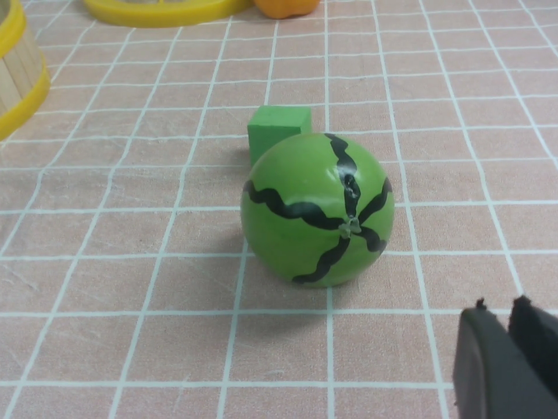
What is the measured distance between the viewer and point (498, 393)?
8.1cm

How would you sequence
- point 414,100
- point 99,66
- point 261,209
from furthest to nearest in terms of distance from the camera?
point 99,66 → point 414,100 → point 261,209

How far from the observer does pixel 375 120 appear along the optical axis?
38.9 cm

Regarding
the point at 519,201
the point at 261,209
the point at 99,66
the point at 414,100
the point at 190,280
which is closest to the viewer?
the point at 261,209

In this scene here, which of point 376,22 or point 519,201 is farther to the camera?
point 376,22

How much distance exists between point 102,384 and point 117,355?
1.5 centimetres

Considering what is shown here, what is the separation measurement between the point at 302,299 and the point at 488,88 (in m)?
0.25

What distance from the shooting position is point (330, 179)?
233mm

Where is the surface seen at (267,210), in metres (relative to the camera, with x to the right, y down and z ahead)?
(-0.005, 0.001, 0.238)

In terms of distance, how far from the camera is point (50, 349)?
26.4cm

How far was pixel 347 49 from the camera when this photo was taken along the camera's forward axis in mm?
472

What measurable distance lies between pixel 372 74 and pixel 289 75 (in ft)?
0.23

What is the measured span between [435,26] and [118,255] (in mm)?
361

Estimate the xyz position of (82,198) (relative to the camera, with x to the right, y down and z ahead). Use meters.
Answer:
(-0.128, -0.007, 0.350)

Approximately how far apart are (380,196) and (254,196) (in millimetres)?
58

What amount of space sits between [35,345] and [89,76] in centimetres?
28.2

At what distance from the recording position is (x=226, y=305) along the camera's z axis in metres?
0.28

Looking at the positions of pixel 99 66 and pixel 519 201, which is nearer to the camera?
pixel 519 201

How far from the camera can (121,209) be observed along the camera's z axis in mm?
339

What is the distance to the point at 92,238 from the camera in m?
0.32

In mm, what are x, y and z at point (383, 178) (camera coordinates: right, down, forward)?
(50, -15, 248)

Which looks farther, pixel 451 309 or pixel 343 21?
pixel 343 21

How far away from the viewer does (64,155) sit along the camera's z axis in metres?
0.39
